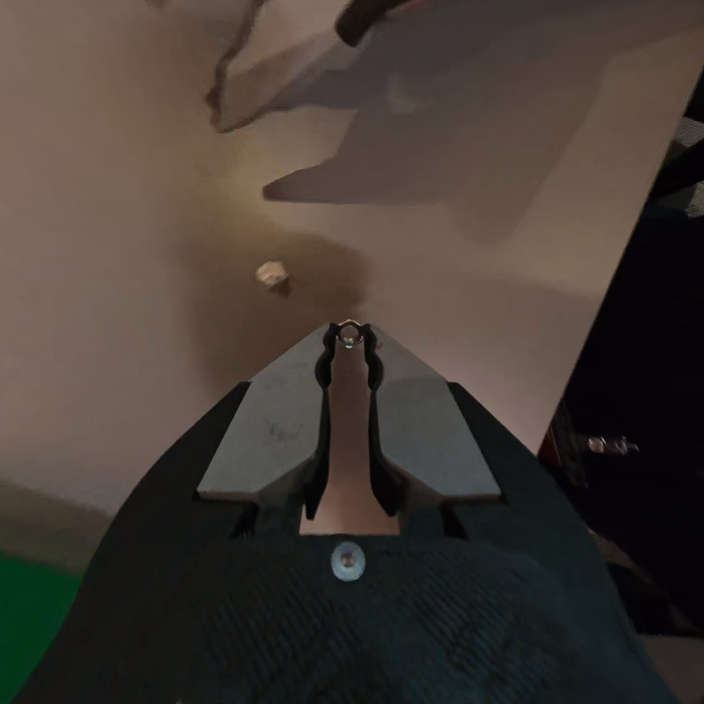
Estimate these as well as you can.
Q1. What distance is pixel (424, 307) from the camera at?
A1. The camera is 17.7 centimetres from pixel (424, 307).

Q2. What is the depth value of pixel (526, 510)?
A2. 6.1 centimetres from the camera.

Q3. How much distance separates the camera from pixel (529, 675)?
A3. Roughly 3.9 centimetres from the viewpoint.

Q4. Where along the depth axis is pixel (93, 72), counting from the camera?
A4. It's roughly 15.8 centimetres from the lens.

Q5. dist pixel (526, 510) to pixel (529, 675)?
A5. It comes to 2.7 centimetres.

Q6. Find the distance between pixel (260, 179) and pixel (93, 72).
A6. That's roughly 10.0 centimetres.

